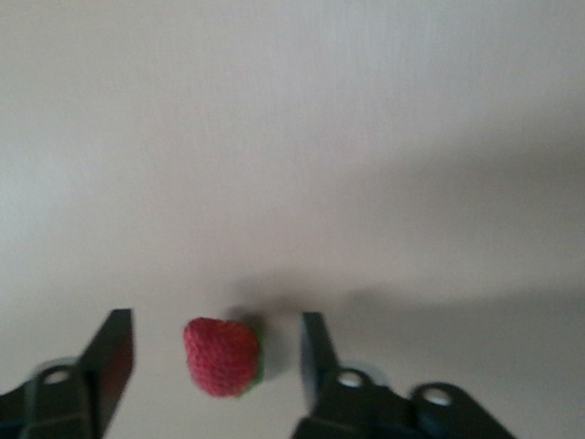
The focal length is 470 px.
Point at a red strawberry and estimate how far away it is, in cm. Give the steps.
Position in the image: (224, 348)
Endpoints: (222, 321), (222, 396)
Span in the image = 396 − 321 = 75 px
Physical span ≈ 2.6 cm
Distance = focal length × physical span ÷ span in the image = 470 × 2.6 ÷ 75 = 16.3 cm
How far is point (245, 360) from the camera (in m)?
0.17
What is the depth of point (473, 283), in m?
0.17
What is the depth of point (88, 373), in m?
0.12
